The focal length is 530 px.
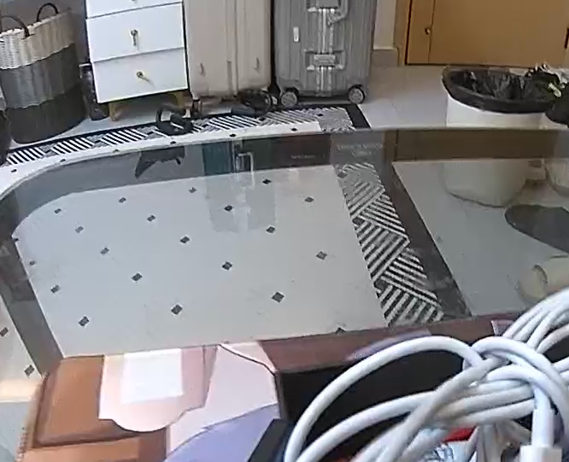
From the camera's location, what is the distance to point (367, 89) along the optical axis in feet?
6.554

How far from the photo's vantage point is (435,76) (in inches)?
84.85

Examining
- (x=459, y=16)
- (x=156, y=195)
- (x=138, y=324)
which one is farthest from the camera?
(x=459, y=16)

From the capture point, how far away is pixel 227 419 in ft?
0.744

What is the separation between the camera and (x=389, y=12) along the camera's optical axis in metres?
2.163

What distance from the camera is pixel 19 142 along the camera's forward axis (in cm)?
186.1

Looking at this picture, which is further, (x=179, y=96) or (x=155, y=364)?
(x=179, y=96)

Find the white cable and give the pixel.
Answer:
(482, 400)

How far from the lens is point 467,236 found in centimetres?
36.1

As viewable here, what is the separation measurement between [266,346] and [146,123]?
67.11 inches

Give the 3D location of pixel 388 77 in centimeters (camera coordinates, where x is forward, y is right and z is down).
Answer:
(213.5, 41.1, -65.7)

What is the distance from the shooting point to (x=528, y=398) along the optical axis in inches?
3.57

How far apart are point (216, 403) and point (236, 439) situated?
0.078 feet

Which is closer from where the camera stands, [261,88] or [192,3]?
[192,3]

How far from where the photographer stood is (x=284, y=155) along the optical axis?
48.5 cm

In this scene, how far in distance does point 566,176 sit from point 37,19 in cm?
214.3

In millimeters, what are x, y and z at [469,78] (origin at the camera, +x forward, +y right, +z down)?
(1220, 441, -393)

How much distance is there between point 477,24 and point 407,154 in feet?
6.785
